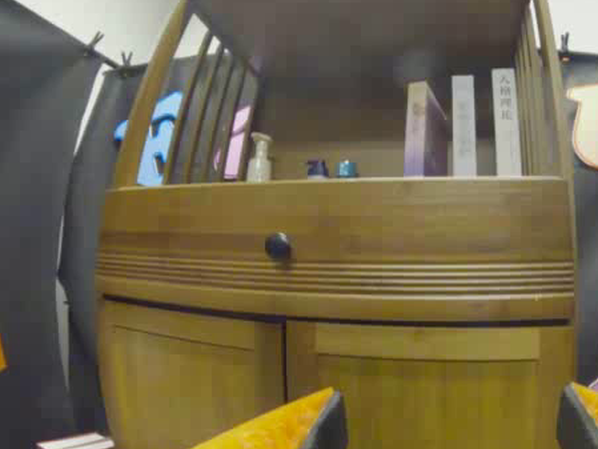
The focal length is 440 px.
Say whether pixel (478, 20) sits closer to the lens than pixel (152, 379) does.
=> No.
When you look at this photo, can you tell me which of the two, pixel (404, 192) or pixel (536, 205), is positioned farther away from the camera that took it? Tell me briefly.
=> That's pixel (404, 192).
Does the camera see pixel (408, 247) at a greater distance than pixel (430, 160)?
=> No.
Quick sanity check: pixel (163, 219) more than 70 cm out from the camera?
=> No.
distance from pixel (404, 192) to pixel (478, 20)? Tell me briefly.
=> Best guess: 50.6 cm.
How long would a straight line from pixel (152, 379) to pixel (430, 160) be? Tell me briefly.
=> Estimated: 53.6 cm.
